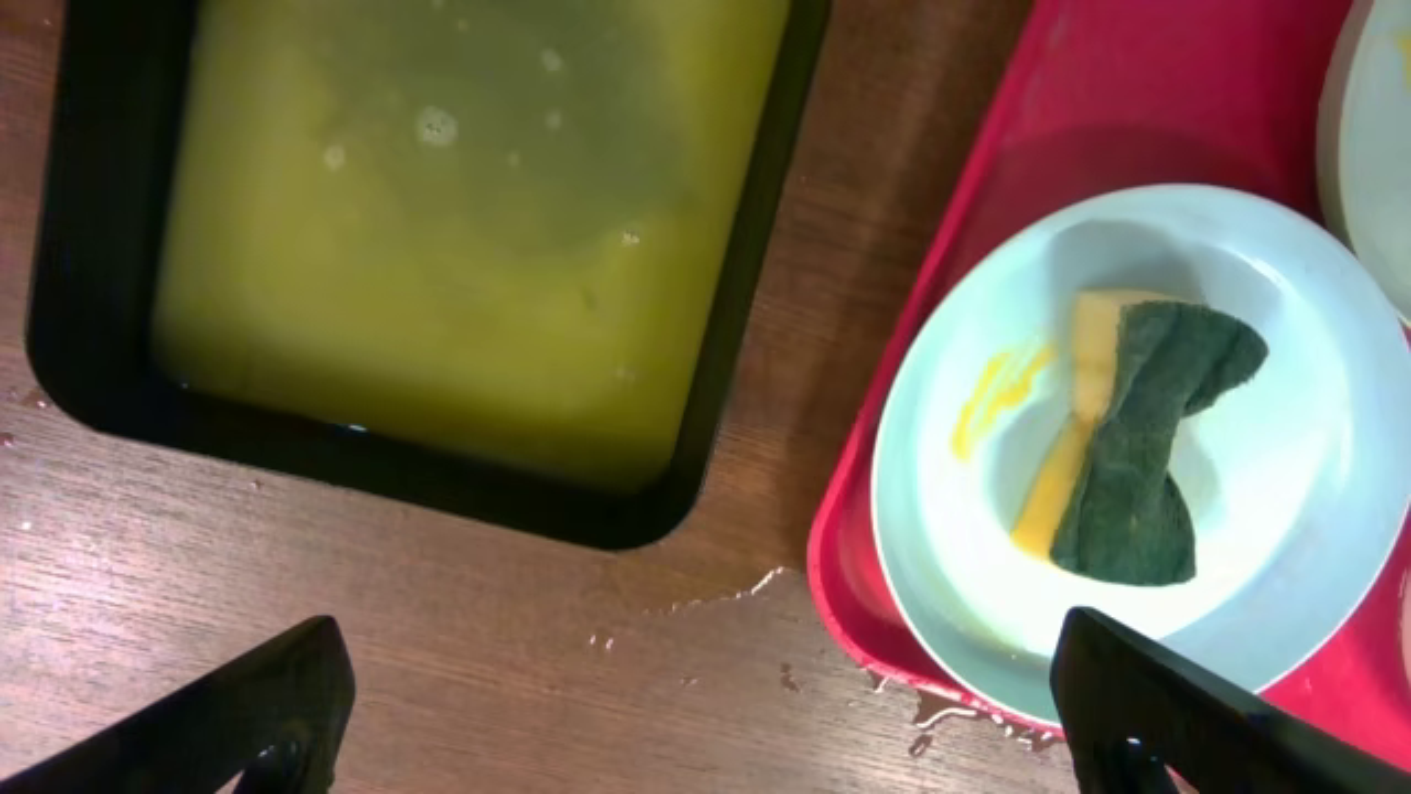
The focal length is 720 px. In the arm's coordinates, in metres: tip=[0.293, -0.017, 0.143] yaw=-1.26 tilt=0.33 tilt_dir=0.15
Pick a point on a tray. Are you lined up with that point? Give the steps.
Tray: at (1158, 91)
Going straight down, the gripper lands at: (680, 443)
Gap right in the picture ≈ 0.159 m
Gap up in the picture ≈ 0.118 m
Picture right, in the arm's axes = (cos(yaw), sin(yaw)) = (cos(-1.26), sin(-1.26)) = (0.306, -0.952)
Picture up, in the arm's axes = (-sin(yaw), cos(yaw)) = (0.952, 0.306)
Move = gap right × picture right + gap up × picture up = 0.159 × (0.306, -0.952) + 0.118 × (0.952, 0.306) = (0.161, -0.115) m
New position = tip + move = (0.293, -0.017) + (0.161, -0.115) = (0.454, -0.132) m
Distance to move = √(0.161² + (-0.115)²) = 0.198 m
Lined up (within 0.02 m)? 0.198 ≥ 0.02, so no
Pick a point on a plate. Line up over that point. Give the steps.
Plate: at (1290, 466)
Going straight down, the gripper lands at: (680, 443)
Gap right in the picture ≈ 0.222 m
Gap up in the picture ≈ -0.011 m
Picture right, in the arm's axes = (cos(yaw), sin(yaw)) = (cos(-1.26), sin(-1.26)) = (0.306, -0.952)
Picture up, in the arm's axes = (-sin(yaw), cos(yaw)) = (0.952, 0.306)
Move = gap right × picture right + gap up × picture up = 0.222 × (0.306, -0.952) + (-0.011) × (0.952, 0.306) = (0.057, -0.215) m
New position = tip + move = (0.293, -0.017) + (0.057, -0.215) = (0.350, -0.232) m
Distance to move = √(0.057² + (-0.215)²) = 0.222 m
Lined up before moving (within 0.02 m)? 0.222 ≥ 0.02, so no
